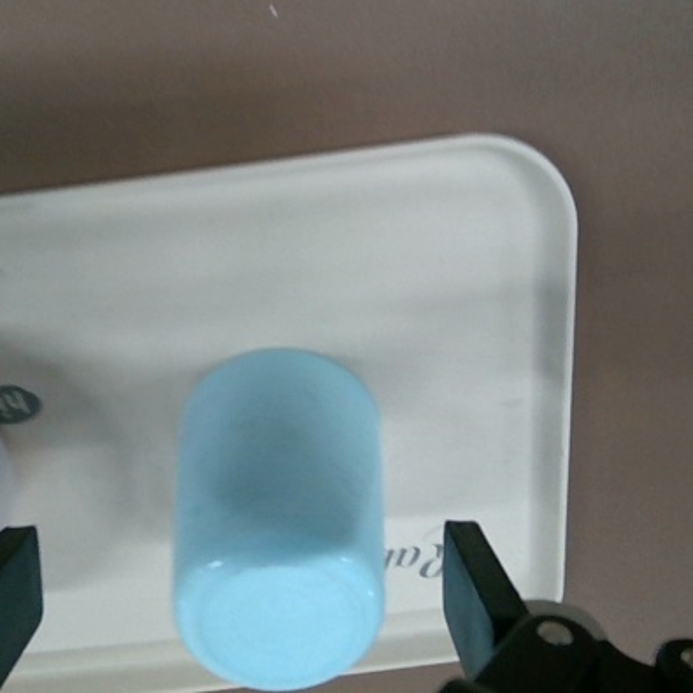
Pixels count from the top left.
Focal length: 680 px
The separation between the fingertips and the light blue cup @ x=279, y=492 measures 2 centimeters.
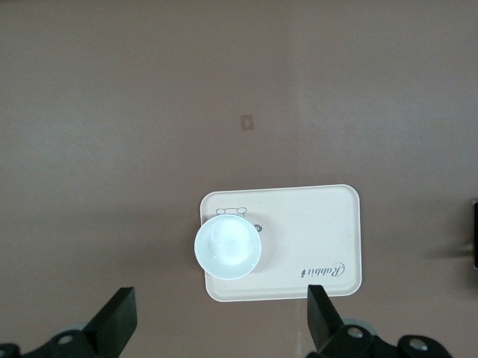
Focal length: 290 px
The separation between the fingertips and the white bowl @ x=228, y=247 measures 40 centimeters.
